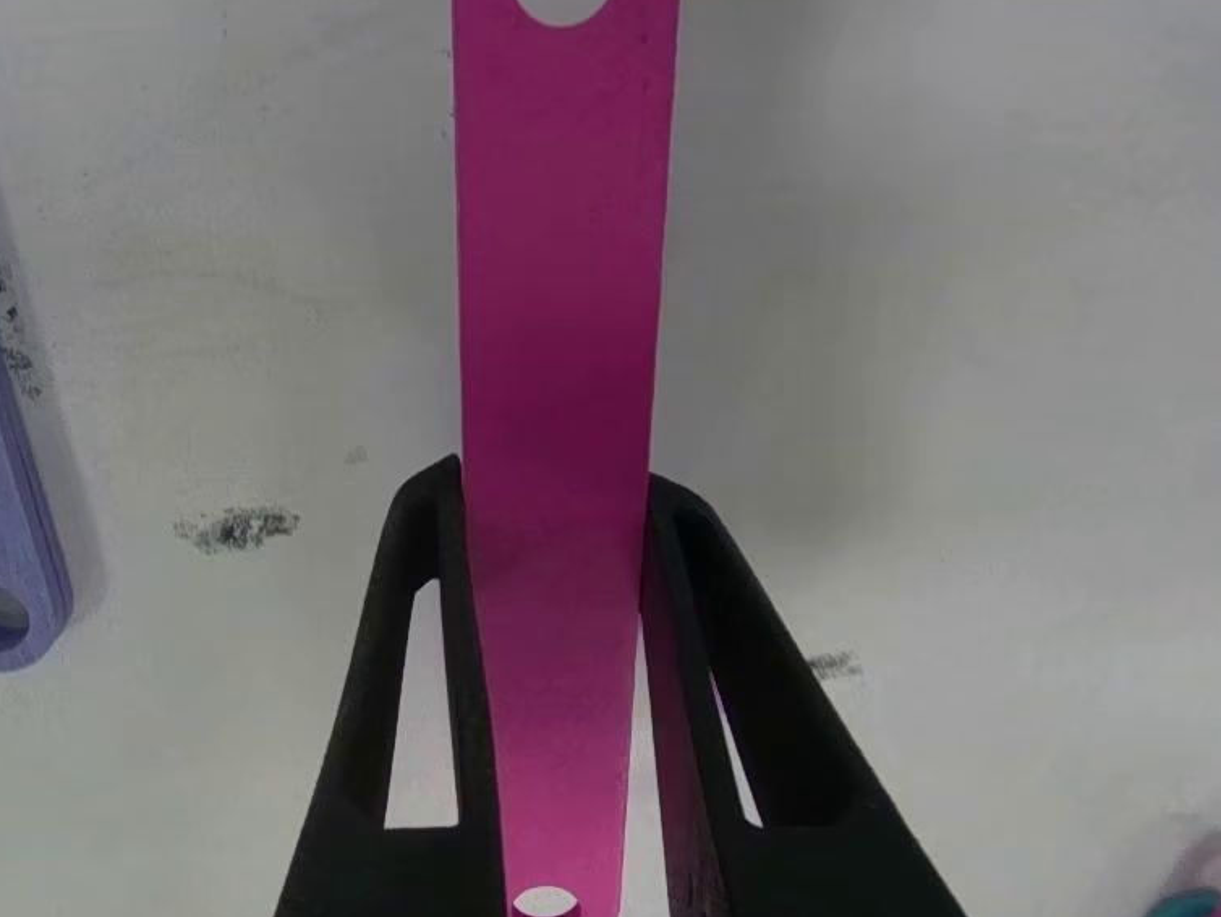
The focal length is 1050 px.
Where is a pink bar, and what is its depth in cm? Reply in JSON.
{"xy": [561, 85], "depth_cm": 9.5}
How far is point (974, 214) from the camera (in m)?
0.137
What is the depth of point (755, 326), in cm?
14.1
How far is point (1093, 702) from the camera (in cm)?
16.5
